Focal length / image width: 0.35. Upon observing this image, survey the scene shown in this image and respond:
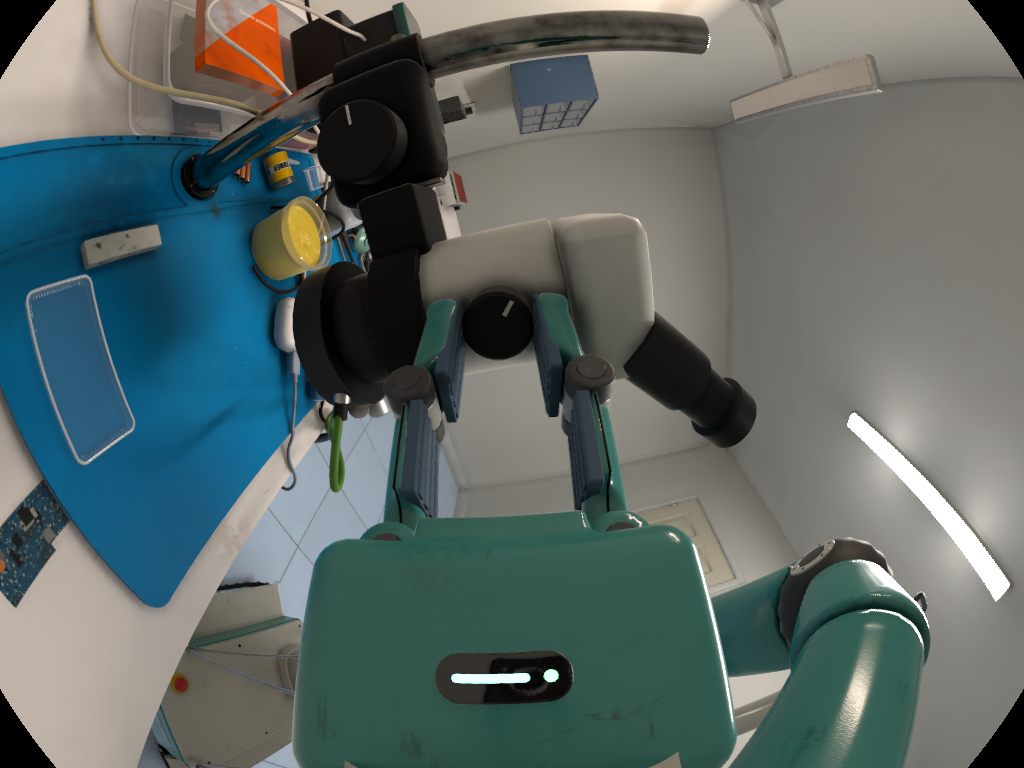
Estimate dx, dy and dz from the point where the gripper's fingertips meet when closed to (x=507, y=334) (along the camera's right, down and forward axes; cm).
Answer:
(0.3, -0.3, 0.1)

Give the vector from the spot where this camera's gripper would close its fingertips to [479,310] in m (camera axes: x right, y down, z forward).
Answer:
(-0.007, -0.012, -0.003)

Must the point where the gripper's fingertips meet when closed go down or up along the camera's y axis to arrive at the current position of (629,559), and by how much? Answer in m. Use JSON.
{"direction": "down", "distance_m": 0.044}

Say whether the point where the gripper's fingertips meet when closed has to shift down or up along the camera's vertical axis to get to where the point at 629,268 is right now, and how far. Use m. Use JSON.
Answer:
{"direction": "up", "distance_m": 0.030}

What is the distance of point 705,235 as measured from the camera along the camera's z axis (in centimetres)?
216.1

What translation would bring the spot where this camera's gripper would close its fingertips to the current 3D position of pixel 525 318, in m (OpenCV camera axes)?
(0.010, -0.009, -0.002)

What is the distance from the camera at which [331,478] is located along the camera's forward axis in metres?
0.17

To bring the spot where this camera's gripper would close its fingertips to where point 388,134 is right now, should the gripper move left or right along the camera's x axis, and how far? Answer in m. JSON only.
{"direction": "left", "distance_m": 0.055}

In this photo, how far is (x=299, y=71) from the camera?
0.22m

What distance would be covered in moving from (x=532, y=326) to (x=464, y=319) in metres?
0.03

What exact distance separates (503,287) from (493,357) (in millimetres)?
28

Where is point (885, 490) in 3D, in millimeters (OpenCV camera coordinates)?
(1729, 493, 958)

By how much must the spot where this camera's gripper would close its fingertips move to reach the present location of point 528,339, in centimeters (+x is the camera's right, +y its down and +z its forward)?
(1.1, -0.1, 0.3)

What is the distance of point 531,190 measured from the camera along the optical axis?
208.8 centimetres

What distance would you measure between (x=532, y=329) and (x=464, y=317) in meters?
0.03

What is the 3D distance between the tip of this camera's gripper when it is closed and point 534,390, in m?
2.61

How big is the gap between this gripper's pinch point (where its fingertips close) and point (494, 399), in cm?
265.2

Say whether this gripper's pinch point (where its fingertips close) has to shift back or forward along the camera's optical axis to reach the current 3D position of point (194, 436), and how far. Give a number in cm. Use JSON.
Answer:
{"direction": "forward", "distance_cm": 4.1}

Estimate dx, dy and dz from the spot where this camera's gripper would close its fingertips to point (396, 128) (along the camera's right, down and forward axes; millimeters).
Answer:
(-51, -109, 2)

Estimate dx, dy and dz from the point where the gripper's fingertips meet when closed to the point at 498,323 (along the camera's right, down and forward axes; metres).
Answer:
(0.000, -0.007, -0.001)
